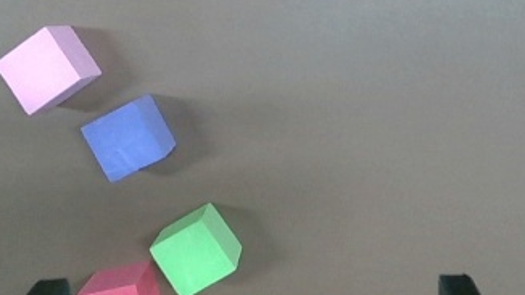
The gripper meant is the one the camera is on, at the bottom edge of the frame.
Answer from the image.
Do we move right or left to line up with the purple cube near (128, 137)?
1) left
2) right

1

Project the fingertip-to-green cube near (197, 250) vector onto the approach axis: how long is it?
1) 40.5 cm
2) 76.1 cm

1

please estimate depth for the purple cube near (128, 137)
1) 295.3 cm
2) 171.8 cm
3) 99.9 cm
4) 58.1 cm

4

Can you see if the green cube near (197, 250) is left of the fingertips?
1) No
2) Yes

2

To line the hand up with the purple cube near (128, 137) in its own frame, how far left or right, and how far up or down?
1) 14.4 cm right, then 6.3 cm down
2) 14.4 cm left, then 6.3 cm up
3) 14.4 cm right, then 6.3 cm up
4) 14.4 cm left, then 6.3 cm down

4

